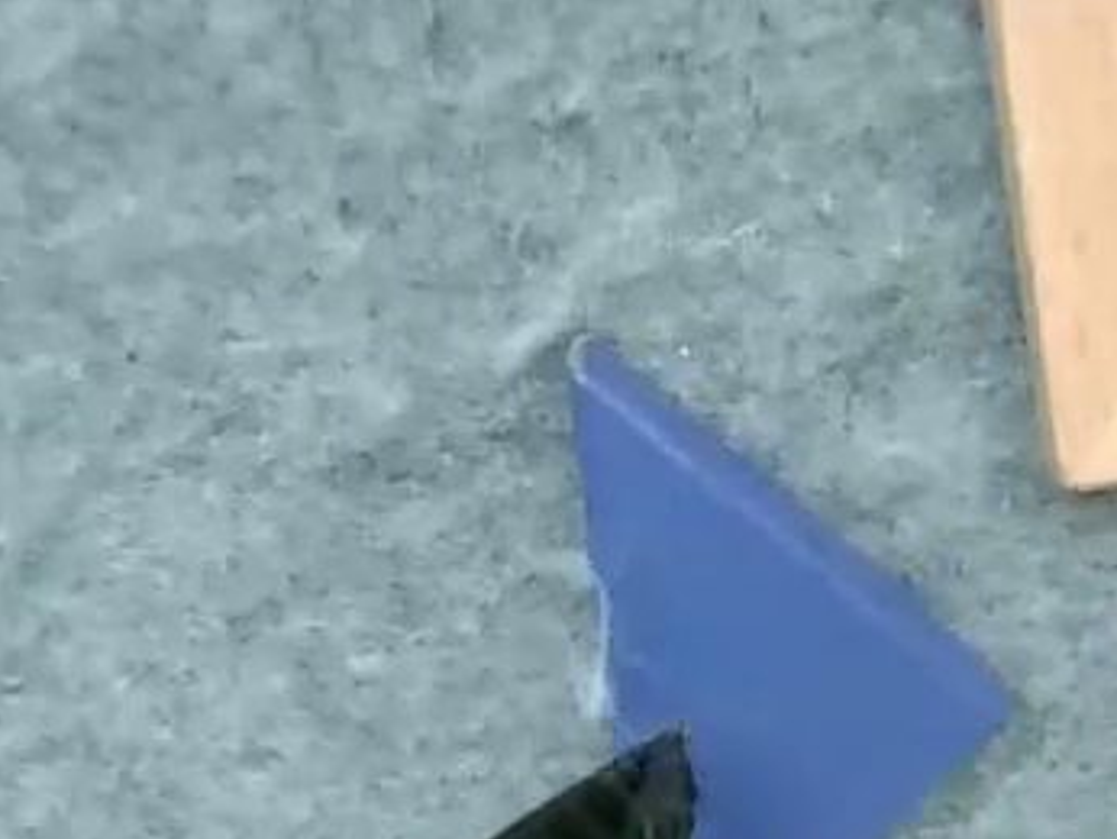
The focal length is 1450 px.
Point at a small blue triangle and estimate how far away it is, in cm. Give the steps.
Location: (821, 701)
Edge pixels: (610, 680), (945, 629)
Apparent span = sqrt((945 - 610)^2 + (680 - 629)^2) = 339 px
Physical span ≈ 3.0 cm
Distance from the camera = focal length * physical span / apparent span = 1450 * 3.0 / 339 = 12.8 cm
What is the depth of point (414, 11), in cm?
11.0
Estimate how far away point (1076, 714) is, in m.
0.14
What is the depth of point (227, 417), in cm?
12.4
